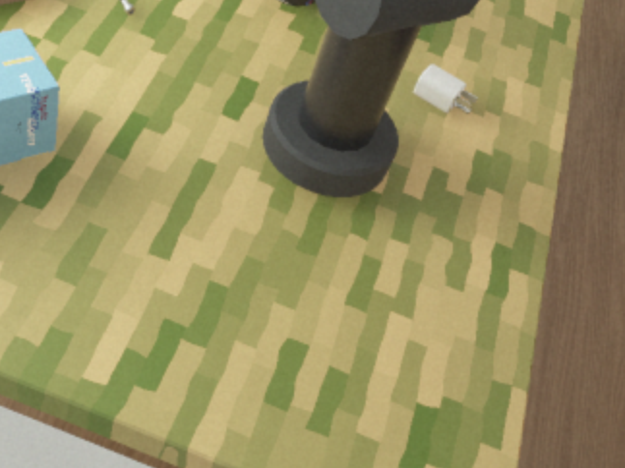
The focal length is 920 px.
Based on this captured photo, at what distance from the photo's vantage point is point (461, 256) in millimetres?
787

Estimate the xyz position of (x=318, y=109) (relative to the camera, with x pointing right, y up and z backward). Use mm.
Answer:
(4, 101, -755)

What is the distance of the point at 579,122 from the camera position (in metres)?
2.011

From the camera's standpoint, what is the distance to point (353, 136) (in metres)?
0.766

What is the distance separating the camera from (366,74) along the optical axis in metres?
0.714

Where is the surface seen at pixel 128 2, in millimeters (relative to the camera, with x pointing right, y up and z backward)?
(-174, 218, -870)

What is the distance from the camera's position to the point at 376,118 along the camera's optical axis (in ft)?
2.506

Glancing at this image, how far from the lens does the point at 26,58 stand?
0.696 meters

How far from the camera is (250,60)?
2.869 ft

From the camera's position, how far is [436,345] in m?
0.720
